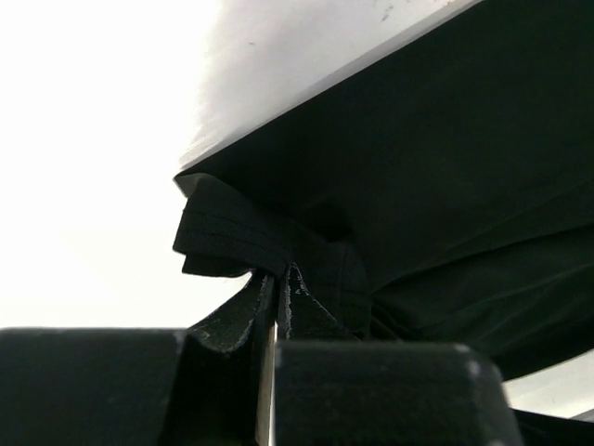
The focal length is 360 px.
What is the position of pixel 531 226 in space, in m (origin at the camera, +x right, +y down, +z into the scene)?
(0.123, 0.000, 0.187)

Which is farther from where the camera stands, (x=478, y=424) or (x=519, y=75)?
(x=519, y=75)

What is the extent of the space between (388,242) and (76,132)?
5.63 inches

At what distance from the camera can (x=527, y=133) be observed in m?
0.16

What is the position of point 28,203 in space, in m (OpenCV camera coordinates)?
(-0.113, -0.009, 0.152)

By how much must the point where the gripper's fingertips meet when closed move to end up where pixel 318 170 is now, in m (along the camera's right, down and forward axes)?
(0.016, -0.041, 0.008)

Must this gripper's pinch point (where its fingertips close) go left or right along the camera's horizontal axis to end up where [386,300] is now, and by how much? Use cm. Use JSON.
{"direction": "right", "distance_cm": 5.5}

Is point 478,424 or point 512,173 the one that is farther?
point 512,173

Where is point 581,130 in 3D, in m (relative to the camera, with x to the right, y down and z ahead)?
(0.128, -0.042, 0.161)

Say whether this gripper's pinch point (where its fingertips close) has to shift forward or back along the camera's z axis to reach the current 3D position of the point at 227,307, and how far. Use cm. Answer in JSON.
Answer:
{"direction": "back", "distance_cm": 5.5}

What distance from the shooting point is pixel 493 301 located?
21.1 centimetres

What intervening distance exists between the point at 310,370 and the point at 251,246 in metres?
0.11

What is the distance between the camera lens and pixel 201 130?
0.14 metres

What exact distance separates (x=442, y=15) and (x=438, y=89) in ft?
0.09

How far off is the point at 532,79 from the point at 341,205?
9.3 centimetres

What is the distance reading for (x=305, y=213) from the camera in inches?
6.59

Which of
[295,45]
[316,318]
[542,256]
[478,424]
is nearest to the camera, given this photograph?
[478,424]

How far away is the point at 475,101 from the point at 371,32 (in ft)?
0.17

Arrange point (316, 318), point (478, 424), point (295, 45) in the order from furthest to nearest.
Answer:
1. point (295, 45)
2. point (316, 318)
3. point (478, 424)

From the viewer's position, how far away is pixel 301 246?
0.507 ft

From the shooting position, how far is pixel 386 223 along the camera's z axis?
174 millimetres

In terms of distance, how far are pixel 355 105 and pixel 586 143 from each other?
0.11 metres

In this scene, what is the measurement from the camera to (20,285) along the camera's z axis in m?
0.17

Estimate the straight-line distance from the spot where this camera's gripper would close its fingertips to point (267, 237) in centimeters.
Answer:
1.6

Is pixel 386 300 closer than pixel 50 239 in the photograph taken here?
No

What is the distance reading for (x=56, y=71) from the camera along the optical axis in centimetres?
12.7

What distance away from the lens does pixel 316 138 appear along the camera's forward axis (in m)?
0.15
